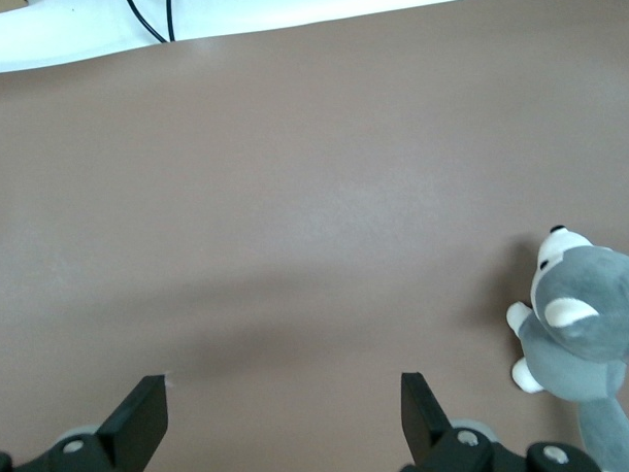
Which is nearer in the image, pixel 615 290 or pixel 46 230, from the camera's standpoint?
pixel 615 290

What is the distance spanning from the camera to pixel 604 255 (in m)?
0.384

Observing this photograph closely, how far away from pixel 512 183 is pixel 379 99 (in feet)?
0.668

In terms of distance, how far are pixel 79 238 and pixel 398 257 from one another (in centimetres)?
41.1

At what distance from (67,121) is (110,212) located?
5.31 inches

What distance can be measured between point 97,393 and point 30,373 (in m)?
0.090

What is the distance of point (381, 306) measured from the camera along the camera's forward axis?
20.05 inches

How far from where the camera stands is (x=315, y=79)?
518 mm

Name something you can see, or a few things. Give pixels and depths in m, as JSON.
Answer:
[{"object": "dog", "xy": [582, 346], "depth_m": 0.380}]

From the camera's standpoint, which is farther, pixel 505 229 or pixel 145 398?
pixel 505 229

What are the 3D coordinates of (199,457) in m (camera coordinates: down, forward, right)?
(0.280, 0.501, -0.146)

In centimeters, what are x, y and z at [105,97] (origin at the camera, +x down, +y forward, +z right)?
(-18.2, 51.6, -27.4)

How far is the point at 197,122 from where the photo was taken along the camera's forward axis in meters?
0.515

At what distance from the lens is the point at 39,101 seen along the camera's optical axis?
51.5cm

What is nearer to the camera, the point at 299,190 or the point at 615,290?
the point at 615,290

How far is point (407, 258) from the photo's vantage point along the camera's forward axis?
1.677 feet

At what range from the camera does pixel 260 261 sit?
0.510 meters

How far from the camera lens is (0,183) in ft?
1.675
